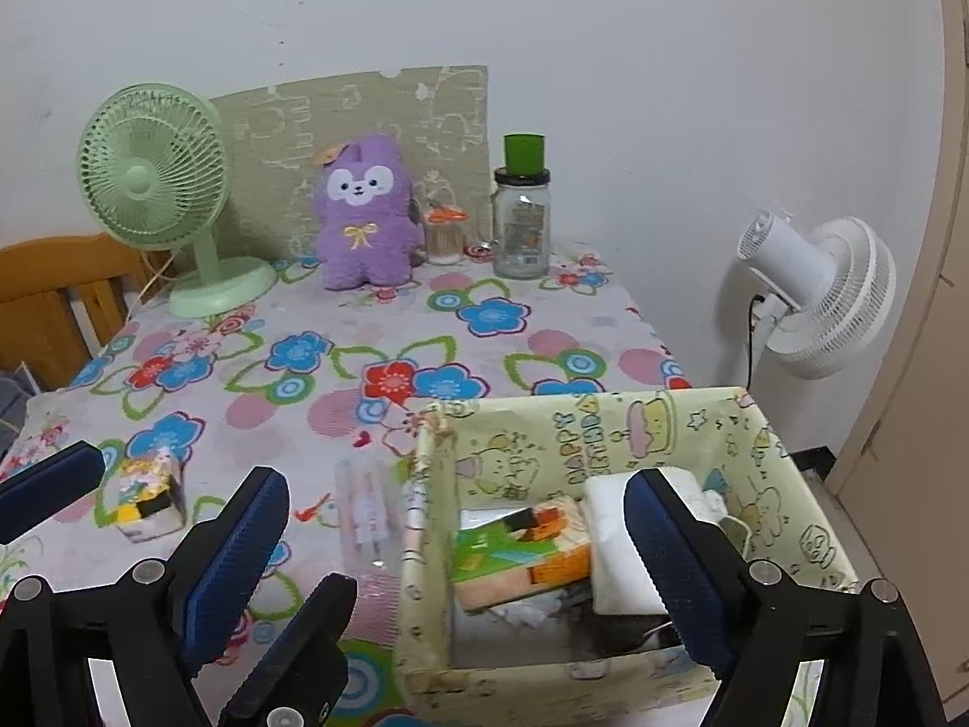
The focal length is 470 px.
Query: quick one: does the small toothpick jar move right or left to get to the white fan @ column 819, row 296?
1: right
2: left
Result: 1
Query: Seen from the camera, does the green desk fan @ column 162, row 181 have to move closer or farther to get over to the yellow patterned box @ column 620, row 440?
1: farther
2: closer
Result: 2
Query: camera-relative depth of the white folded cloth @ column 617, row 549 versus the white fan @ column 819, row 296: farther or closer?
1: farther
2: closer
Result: 2
